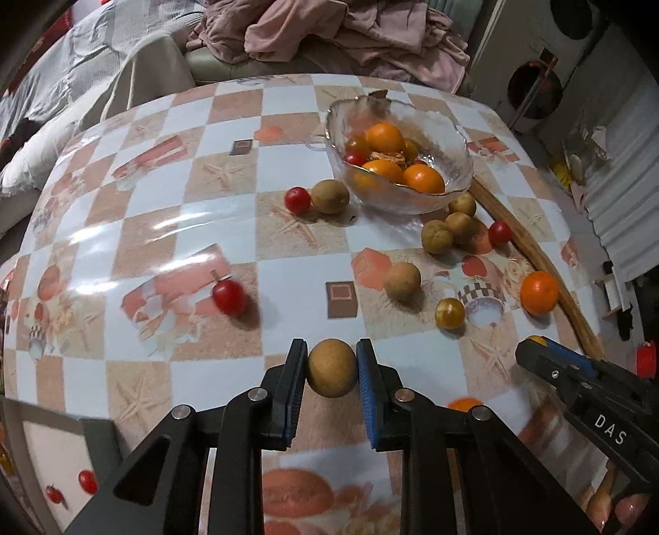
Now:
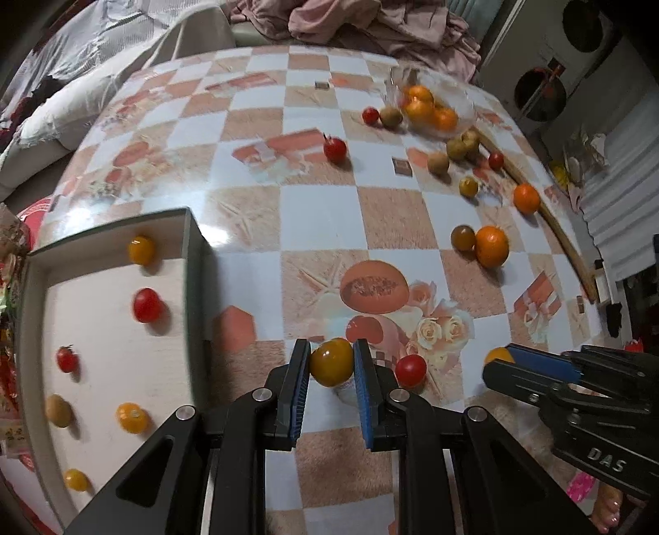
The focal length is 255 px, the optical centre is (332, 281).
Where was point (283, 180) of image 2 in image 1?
[171, 352]
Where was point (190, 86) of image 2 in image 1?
[103, 169]
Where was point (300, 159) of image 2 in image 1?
[191, 313]
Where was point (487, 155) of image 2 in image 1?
[487, 223]
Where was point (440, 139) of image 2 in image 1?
[413, 217]
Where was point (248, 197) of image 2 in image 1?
[141, 379]
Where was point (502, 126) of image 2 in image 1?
[506, 156]
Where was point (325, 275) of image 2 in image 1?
hidden
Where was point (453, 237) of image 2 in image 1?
hidden
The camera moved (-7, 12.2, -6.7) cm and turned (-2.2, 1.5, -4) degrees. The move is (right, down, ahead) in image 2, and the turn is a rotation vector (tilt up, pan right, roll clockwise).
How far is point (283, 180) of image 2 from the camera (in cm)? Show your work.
Match in image 1: (171, 352)
Lens distortion: too large to triangulate
Estimated depth ≈ 20.5 cm
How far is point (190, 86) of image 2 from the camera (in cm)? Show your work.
Match in image 1: (103, 169)
Lens distortion: too large to triangulate
Estimated depth ≈ 24.7 cm
